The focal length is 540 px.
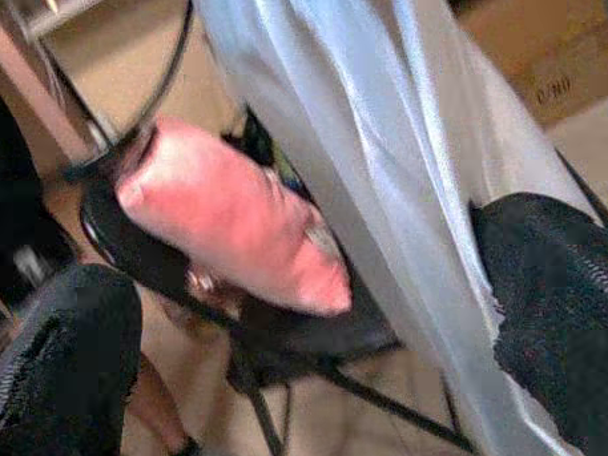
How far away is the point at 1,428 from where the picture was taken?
58mm

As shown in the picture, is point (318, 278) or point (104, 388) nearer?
point (104, 388)

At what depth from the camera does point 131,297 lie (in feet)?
0.314

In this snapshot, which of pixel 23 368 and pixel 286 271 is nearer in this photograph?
pixel 23 368

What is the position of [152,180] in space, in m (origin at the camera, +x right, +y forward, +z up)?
(-0.202, 0.702, 0.064)

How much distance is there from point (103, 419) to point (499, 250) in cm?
7.0

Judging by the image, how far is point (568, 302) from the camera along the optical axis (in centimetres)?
7.7

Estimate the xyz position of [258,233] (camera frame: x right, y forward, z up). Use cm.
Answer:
(-6.5, 76.6, -0.7)

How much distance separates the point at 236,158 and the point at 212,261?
0.526 ft

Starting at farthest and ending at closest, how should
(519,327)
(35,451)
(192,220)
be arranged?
1. (192,220)
2. (519,327)
3. (35,451)

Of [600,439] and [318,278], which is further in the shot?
[318,278]

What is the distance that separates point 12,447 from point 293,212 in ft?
2.531

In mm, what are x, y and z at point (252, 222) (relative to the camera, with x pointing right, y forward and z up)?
(-75, 765, 8)

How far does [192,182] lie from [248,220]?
9.6 centimetres

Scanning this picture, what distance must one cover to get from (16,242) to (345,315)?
1.838ft

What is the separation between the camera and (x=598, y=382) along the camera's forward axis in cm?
7.1

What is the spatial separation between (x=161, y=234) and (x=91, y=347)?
667mm

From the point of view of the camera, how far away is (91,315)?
0.260 feet

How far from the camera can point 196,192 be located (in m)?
0.723

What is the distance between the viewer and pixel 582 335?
0.242ft

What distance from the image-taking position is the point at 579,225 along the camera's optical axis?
0.272 feet

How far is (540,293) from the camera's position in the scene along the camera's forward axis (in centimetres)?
8.3

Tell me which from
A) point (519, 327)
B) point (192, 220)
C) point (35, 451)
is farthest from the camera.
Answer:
point (192, 220)
